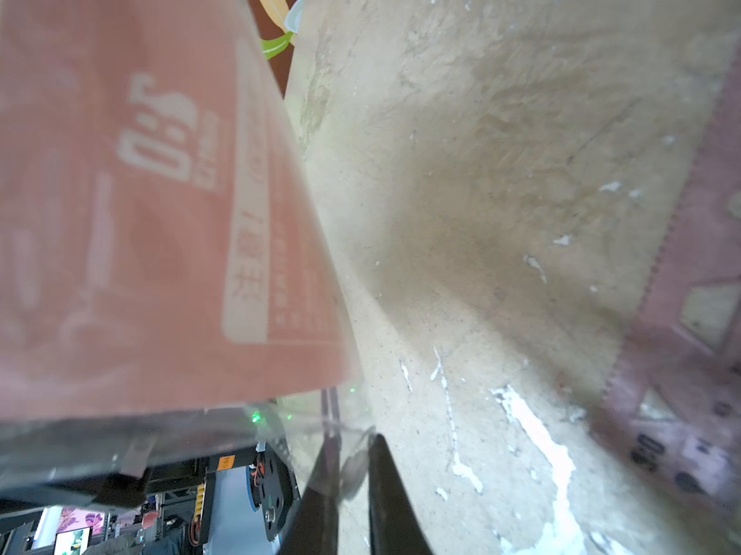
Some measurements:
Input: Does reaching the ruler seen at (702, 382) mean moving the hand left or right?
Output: Right.
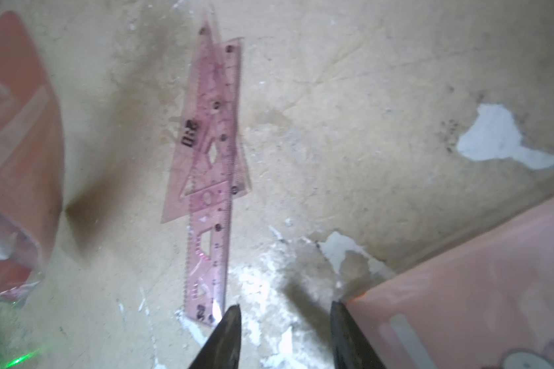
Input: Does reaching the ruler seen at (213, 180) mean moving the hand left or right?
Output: Left.
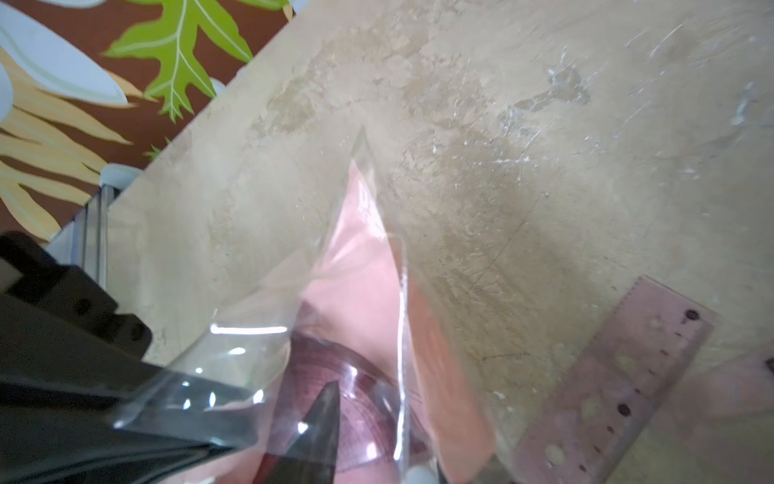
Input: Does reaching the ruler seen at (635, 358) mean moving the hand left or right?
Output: Right.
